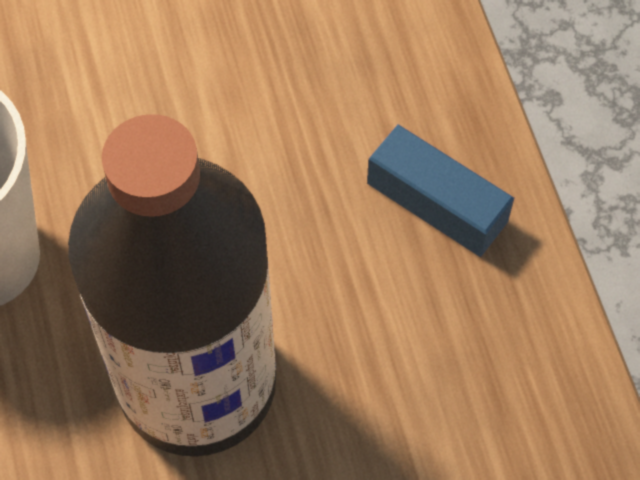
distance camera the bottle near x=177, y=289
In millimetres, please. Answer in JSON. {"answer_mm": 475}
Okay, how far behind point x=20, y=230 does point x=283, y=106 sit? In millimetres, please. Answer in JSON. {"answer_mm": 93}
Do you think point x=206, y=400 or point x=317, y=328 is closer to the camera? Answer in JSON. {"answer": "point x=206, y=400"}
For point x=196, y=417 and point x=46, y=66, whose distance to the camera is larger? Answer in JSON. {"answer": "point x=46, y=66"}
